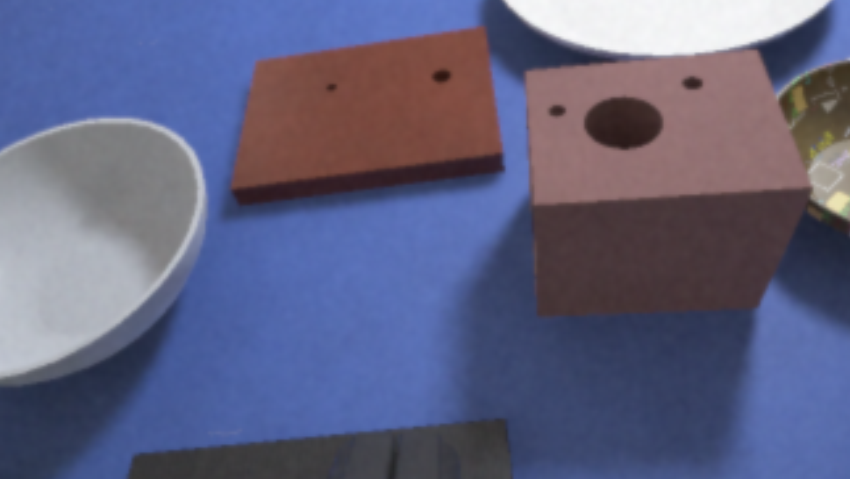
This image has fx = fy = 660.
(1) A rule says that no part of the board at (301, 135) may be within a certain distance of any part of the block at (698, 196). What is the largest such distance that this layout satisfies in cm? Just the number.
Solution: 2.0
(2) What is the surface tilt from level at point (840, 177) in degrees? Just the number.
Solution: 0
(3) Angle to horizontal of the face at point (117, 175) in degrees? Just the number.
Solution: 49
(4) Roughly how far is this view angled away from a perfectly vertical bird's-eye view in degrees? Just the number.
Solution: 39
